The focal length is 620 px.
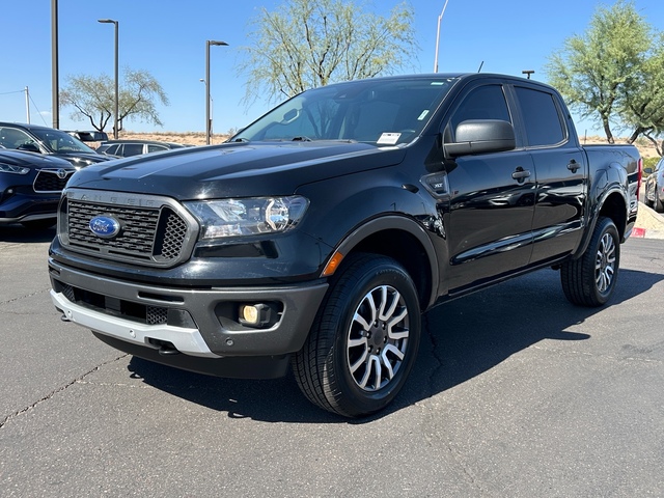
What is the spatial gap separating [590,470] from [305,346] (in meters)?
1.38

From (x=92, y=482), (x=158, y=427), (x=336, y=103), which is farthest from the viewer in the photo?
(x=336, y=103)

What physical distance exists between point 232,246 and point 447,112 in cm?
178

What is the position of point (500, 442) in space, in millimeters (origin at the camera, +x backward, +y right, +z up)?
(-2992, 810, -930)

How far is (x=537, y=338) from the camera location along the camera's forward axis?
4.68 metres

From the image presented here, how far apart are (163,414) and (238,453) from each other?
0.59 meters

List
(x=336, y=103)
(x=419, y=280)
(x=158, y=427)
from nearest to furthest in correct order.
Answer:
(x=158, y=427) < (x=419, y=280) < (x=336, y=103)

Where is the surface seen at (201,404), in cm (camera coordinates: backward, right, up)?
(-335, -70, -83)

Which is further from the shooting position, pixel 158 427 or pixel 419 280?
pixel 419 280

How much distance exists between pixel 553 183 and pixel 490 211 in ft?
3.15

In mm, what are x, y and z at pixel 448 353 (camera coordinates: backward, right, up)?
(-4258, 798, -713)

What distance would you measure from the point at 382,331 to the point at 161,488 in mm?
1303

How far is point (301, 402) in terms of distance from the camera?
3.40 metres

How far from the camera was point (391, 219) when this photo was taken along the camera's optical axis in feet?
10.4

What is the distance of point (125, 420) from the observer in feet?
10.2

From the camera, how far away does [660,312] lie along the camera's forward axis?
5535 mm

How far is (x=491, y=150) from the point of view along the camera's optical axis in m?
3.67

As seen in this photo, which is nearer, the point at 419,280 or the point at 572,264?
the point at 419,280

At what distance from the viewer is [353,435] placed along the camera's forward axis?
9.96 feet

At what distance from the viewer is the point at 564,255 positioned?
5.03 meters

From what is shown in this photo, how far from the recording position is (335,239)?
9.41 feet

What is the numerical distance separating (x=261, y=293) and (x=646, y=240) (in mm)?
10237

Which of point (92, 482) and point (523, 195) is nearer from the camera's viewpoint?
point (92, 482)
